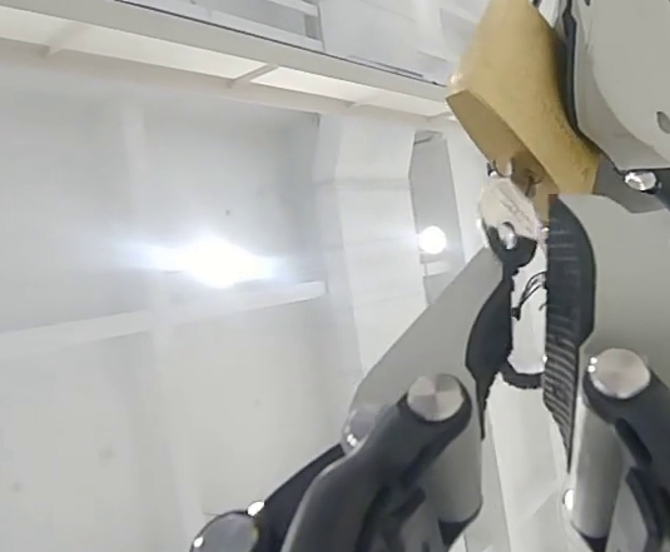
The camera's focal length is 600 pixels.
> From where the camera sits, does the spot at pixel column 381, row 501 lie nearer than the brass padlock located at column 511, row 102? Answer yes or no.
Yes.
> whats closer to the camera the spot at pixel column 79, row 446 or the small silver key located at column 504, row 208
The small silver key located at column 504, row 208.
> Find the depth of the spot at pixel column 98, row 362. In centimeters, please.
383 centimeters.
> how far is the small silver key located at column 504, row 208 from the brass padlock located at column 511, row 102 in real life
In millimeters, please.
24 millimeters.
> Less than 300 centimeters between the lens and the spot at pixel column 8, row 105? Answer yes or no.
No.
